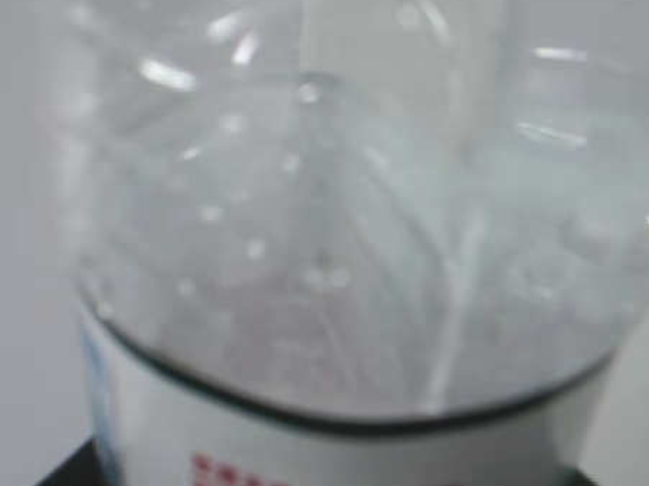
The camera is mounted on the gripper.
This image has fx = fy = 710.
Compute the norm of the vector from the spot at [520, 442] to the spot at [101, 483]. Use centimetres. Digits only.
6.0
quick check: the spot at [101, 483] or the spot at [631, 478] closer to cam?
spot at [101, 483]
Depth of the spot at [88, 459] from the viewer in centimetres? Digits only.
9.6
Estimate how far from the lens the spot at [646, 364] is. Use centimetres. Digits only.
32.5
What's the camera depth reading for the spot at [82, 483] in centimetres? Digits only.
8.9
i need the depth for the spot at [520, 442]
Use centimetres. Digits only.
10.6
